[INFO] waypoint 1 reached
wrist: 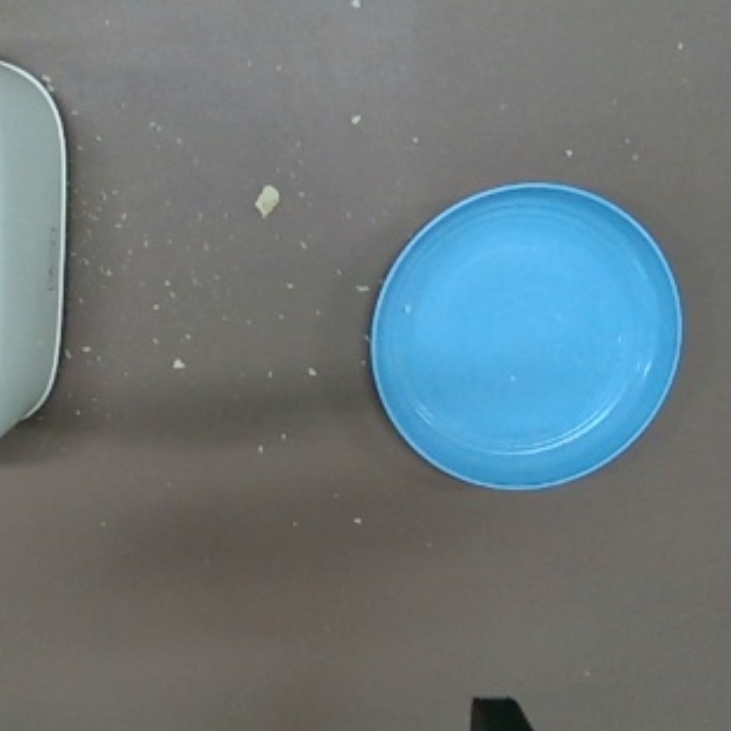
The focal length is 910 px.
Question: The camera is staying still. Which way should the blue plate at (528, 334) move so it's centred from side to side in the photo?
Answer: Left

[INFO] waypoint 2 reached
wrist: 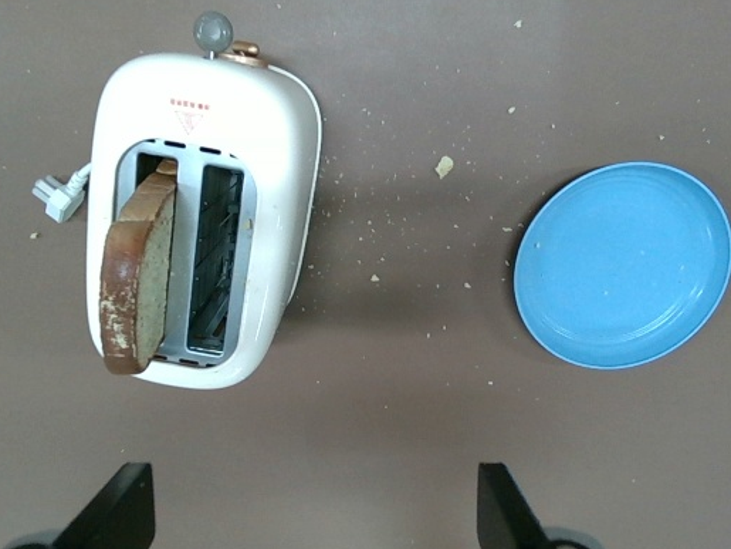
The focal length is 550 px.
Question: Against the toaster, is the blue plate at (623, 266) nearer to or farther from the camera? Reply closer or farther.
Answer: Farther

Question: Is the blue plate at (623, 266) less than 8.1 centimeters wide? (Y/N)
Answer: N

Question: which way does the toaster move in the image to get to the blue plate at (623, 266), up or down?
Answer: Down

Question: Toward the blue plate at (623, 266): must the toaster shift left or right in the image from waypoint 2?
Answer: Right

